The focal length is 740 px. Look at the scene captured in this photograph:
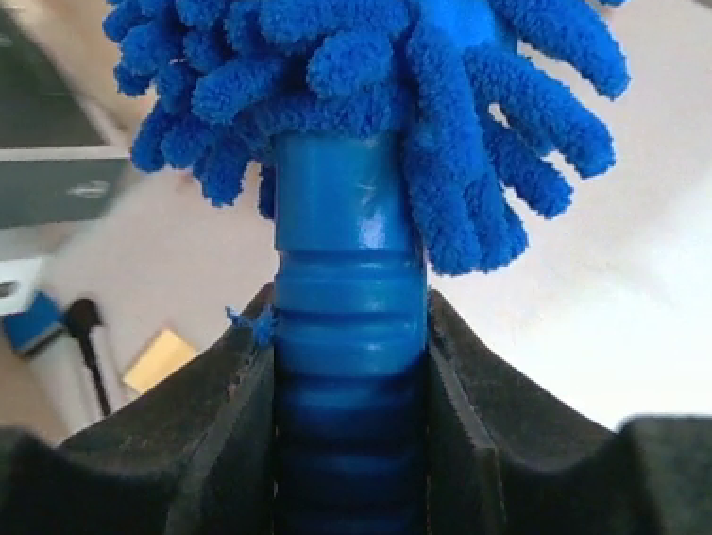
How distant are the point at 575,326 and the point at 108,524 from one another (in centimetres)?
53.1

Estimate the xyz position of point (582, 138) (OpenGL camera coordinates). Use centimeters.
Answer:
(3.2, 1.8, -10.4)

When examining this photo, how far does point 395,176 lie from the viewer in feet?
0.36

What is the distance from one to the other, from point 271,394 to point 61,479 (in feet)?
0.23

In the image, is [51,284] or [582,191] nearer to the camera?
[582,191]

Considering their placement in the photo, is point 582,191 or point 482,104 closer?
point 482,104

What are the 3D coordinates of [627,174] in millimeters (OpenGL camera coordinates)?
(216, 74, -585)

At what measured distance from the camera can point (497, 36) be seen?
10.8 centimetres

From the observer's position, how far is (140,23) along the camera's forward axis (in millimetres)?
114

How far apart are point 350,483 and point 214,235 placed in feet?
1.75

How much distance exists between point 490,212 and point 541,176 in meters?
0.01

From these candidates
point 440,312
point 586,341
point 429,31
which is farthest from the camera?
point 586,341

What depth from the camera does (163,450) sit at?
74 millimetres

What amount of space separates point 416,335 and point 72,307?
55.3cm

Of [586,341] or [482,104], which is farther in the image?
[586,341]

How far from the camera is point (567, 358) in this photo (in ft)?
1.77

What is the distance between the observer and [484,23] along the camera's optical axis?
0.11m

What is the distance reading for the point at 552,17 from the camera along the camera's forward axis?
10.4 centimetres

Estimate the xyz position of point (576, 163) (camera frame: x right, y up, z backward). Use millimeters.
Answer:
(32, 15, -106)

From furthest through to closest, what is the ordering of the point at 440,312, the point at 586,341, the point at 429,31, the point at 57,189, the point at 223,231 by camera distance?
1. the point at 223,231
2. the point at 586,341
3. the point at 57,189
4. the point at 440,312
5. the point at 429,31

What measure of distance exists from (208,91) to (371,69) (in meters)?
0.02

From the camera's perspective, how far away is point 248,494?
0.301 feet

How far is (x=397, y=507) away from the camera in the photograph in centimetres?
11.1
